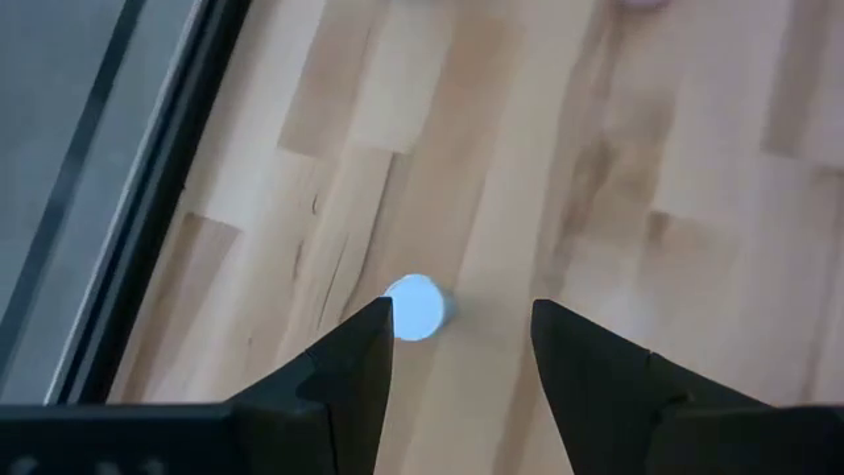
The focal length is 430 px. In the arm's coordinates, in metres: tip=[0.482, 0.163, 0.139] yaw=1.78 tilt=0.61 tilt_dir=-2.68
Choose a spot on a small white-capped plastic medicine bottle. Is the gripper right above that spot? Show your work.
Small white-capped plastic medicine bottle: at (418, 306)
Going straight down, the gripper lands at: (486, 332)
Gap right in the image ≈ -0.024 m
Gap up in the image ≈ 0.008 m
Image right, in the arm's axes = (cos(yaw), sin(yaw)) = (cos(1.78), sin(1.78)) = (-0.208, 0.978)
Image up, in the arm's axes = (-sin(yaw), cos(yaw)) = (-0.978, -0.208)
Move = gap right × image right + gap up × image up = -0.024 × (-0.208, 0.978) + 0.008 × (-0.978, -0.208) = (-0.003, -0.025) m
New position = tip + move = (0.482, 0.163) + (-0.003, -0.025) = (0.479, 0.138) m
Length of the move = √((-0.003)² + (-0.025)²) = 0.025 m
Lined up (within 0.02 m)? 0.025 ≥ 0.02, so no
